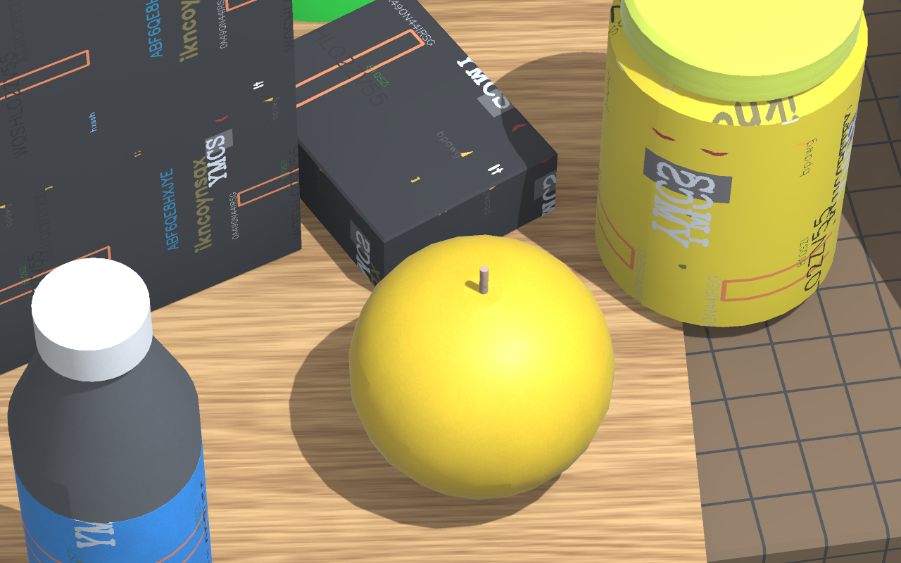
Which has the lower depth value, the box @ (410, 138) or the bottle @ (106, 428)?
the bottle
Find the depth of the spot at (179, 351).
approx. 103.9cm
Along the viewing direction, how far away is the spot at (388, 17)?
approx. 108.8cm
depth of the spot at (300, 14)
approx. 112.3cm
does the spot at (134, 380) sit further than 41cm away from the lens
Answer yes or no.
yes
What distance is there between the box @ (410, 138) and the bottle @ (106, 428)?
approx. 21.8cm
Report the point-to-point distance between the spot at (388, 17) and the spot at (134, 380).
approx. 25.5cm
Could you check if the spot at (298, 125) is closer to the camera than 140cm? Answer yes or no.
yes
